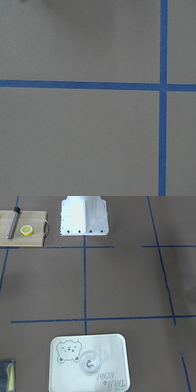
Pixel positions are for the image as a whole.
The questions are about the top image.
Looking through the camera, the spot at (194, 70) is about 0.396 metres away.
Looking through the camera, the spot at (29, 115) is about 0.408 metres away.
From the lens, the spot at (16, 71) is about 0.415 metres away.
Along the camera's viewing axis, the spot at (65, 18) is 0.416 metres out.
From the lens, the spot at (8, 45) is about 0.419 metres away.
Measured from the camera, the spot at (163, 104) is 0.395 metres away.
